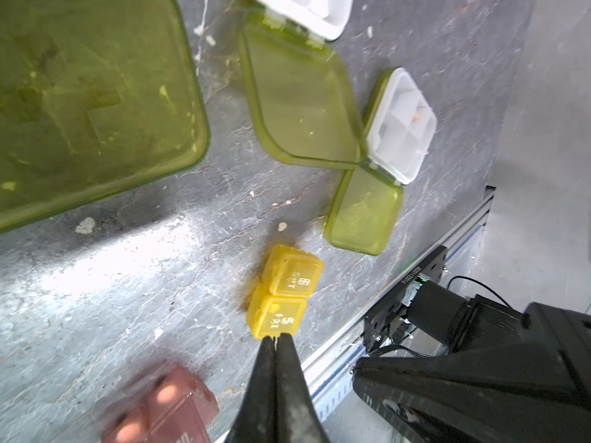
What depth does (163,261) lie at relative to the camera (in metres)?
0.128

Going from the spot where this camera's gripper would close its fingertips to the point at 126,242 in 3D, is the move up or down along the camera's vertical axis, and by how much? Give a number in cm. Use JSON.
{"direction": "up", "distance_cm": 3.7}

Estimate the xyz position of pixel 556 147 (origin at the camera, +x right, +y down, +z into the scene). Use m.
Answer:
(0.431, -0.116, 0.444)

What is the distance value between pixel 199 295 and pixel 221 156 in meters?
0.080

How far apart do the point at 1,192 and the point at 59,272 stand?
0.120ft

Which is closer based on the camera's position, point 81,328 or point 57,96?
point 57,96

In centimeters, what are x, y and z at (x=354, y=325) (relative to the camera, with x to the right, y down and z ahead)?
(6.9, 11.6, 30.8)

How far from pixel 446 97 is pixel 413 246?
0.565ft

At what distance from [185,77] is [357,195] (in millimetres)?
158

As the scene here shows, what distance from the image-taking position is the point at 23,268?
91mm

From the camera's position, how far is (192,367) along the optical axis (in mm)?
165

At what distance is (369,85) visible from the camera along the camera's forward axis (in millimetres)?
190

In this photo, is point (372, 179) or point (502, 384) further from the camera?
point (372, 179)

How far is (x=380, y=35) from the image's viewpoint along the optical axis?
0.596ft

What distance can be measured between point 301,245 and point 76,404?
15.6 centimetres

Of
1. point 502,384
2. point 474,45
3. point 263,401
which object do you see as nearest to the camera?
point 263,401

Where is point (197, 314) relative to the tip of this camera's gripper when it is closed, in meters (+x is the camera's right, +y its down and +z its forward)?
(-0.054, 0.007, 0.056)

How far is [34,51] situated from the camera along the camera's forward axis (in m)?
0.073

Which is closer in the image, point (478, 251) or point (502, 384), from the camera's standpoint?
point (502, 384)

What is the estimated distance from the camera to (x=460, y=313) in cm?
31.4

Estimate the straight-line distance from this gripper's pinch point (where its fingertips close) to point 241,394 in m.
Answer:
0.146

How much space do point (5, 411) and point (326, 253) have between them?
203 mm

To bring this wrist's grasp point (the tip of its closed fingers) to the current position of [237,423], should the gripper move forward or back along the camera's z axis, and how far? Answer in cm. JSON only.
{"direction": "back", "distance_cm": 3.7}

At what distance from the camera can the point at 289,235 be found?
0.185 m

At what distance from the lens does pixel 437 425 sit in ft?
0.373

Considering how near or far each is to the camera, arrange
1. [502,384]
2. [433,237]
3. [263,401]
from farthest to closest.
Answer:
[433,237], [502,384], [263,401]

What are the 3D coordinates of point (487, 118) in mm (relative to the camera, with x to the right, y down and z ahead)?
(279, -141, 381)
